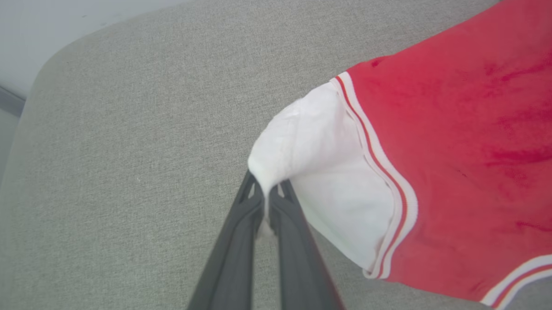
[INFO] the surface at [400, 106] z distance from camera: 199 mm
[INFO] the surface at [55, 75] z distance from camera: 304 mm
[INFO] the surface at [455, 162] z distance from camera: 177 mm
[INFO] the surface at [99, 269] z distance from camera: 190 mm
[INFO] the surface at [190, 245] z distance from camera: 186 mm
[INFO] the surface at [349, 299] z distance from camera: 166 mm
[INFO] estimated 3D distance, the surface at [455, 162] to the surface at [99, 269]: 312 mm
